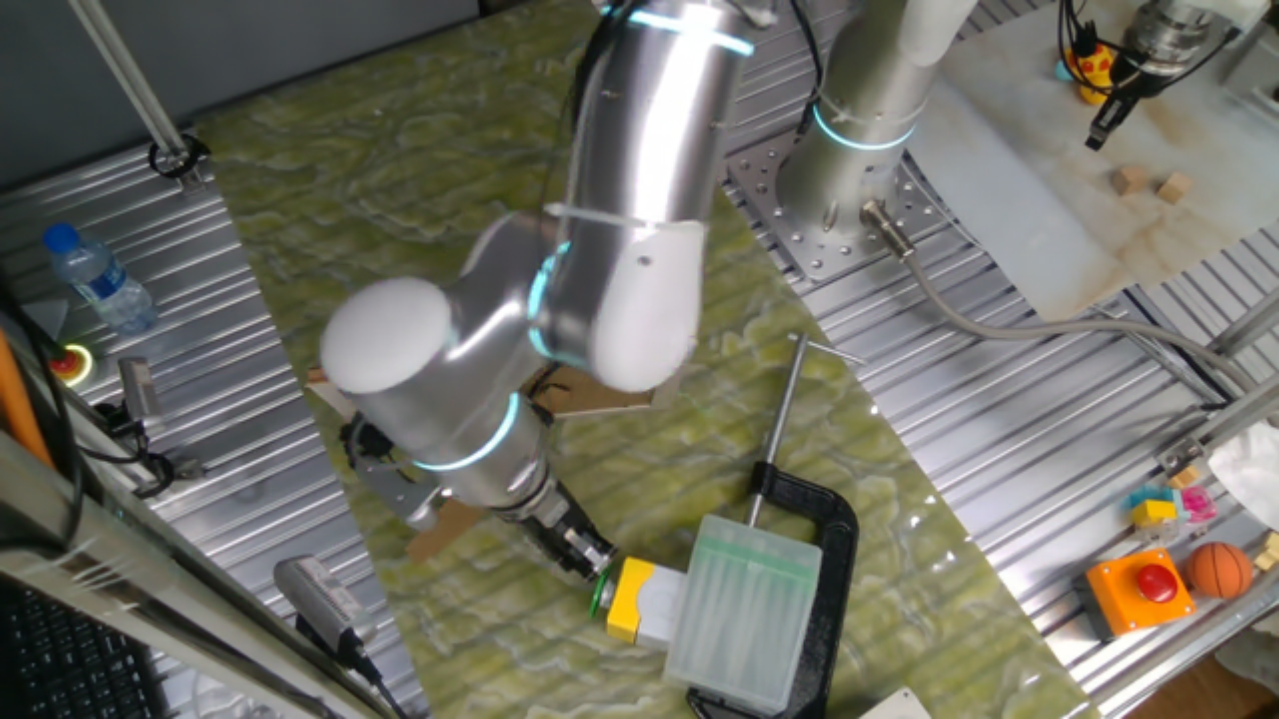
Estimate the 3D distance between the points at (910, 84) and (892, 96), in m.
0.02
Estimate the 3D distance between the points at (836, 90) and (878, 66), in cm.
7.0
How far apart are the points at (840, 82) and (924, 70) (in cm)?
9.1
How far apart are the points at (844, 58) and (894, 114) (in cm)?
8.7
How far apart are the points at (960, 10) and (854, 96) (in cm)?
14.4
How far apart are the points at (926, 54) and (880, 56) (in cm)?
4.6
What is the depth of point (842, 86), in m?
1.03
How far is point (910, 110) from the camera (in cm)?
104.0
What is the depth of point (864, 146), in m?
1.08
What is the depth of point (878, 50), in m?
0.96
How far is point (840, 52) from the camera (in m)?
1.01
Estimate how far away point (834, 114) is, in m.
1.06
